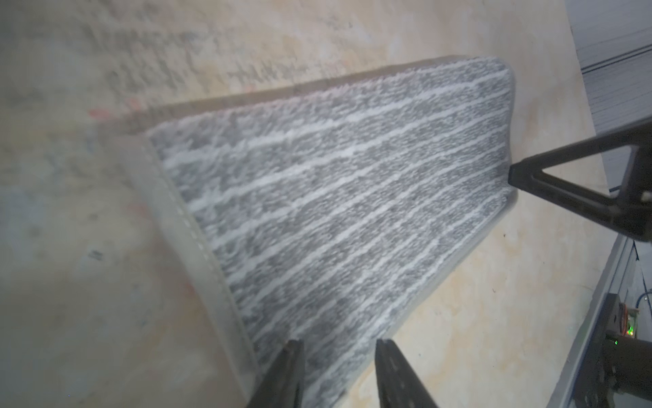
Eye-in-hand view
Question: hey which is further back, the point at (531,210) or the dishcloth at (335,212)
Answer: The point at (531,210) is deeper.

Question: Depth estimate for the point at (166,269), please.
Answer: Depth: 8.3 centimetres.

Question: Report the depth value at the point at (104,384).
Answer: That's 7.3 centimetres.

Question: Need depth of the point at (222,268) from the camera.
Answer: About 8.5 centimetres from the camera.

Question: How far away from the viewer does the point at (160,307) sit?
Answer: 8.1 centimetres.

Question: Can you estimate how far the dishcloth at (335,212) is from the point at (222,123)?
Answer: Close to 5.8 centimetres.

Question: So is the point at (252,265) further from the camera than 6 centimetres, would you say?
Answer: yes

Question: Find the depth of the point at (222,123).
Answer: Somewhere near 8.4 centimetres.

